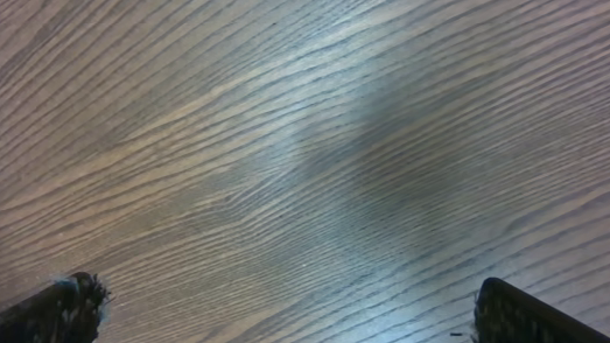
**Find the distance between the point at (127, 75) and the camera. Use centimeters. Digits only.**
26.9

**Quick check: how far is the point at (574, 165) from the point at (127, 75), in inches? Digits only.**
12.0

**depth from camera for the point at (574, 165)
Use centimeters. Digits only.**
23.8

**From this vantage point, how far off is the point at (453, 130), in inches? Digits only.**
9.6

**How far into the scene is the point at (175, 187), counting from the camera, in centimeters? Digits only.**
28.1

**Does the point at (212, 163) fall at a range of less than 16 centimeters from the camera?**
No.

